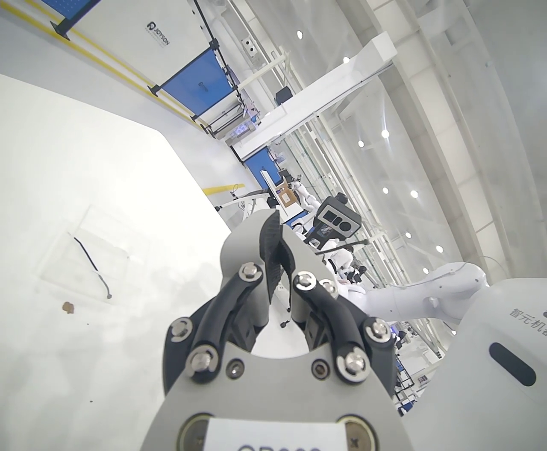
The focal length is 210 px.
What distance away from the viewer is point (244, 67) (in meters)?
4.663

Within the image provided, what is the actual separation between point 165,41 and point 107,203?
117.64 inches

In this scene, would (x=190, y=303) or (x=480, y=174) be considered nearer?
(x=190, y=303)

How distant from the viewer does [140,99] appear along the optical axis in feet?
7.729

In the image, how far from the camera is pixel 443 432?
0.264 m

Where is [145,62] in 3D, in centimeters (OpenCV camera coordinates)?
(-161.4, -196.9, 232.1)

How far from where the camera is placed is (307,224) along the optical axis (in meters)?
2.978

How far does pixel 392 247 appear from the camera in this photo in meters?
5.731

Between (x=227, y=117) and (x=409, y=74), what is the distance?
143.85 inches

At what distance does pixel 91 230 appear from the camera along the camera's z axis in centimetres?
27.9

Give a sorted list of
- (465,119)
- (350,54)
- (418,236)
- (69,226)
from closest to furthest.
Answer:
(69,226), (465,119), (350,54), (418,236)

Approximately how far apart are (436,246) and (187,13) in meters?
6.390

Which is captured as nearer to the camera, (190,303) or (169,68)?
(190,303)

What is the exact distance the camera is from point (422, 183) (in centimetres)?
434.5

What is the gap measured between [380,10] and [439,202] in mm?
3599

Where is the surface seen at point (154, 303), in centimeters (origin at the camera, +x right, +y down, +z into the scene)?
(-19.2, 12.0, 30.8)

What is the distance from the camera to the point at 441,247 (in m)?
4.829

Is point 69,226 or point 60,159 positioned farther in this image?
point 60,159

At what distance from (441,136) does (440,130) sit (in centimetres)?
10.0

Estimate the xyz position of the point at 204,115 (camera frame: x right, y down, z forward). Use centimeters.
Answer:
(-156.6, -231.4, 422.4)

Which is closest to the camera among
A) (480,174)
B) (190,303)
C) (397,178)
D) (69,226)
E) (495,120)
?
(69,226)

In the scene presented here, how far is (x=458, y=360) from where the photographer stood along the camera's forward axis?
306 mm

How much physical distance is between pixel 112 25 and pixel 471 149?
4.856 m
